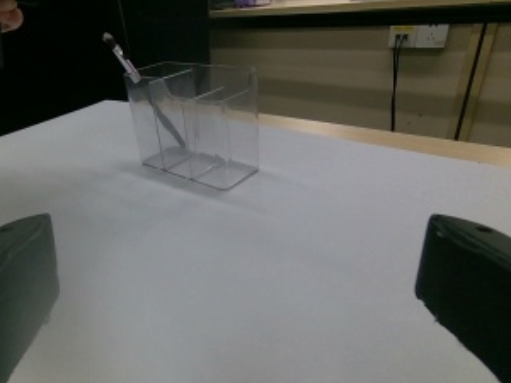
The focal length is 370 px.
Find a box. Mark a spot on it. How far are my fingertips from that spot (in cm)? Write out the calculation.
Where the fingertips would meet: pixel (231, 223), depth ≈ 11.2 cm
Box: pixel (217, 126), depth ≈ 31.5 cm
Ahead = object depth − fingertip depth = 31.5 − 11.2 = 20.3 cm
Right of the fingertips ≈ 0.4 cm
Down from the fingertips ≈ -7.0 cm
Total distance = √(ahead² + right² + down²) = √(20.3² + 0.4² + (-7.0)²) = 21.5 cm
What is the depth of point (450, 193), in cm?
30.4
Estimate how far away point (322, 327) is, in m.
0.20
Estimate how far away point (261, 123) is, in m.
0.56
